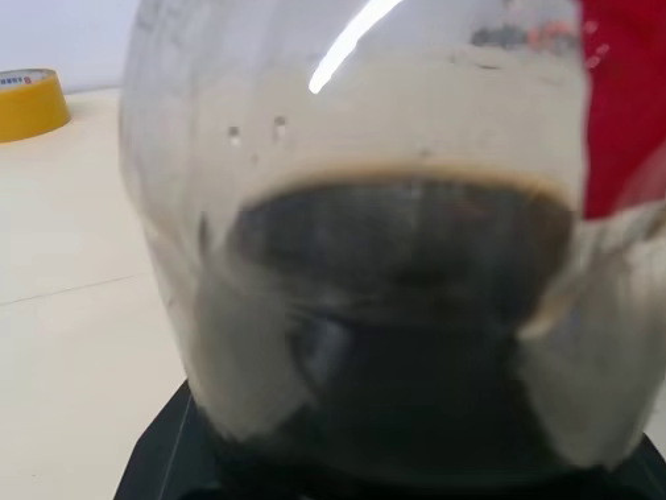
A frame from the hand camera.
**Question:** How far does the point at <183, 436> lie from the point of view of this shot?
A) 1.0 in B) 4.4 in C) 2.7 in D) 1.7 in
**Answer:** C

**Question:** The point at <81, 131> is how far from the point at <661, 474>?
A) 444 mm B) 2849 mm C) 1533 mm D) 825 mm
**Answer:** A

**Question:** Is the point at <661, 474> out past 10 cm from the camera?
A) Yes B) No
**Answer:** B

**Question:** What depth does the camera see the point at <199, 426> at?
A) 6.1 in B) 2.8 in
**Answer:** B

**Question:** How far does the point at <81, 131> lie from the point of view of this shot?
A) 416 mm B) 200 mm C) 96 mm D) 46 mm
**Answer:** A

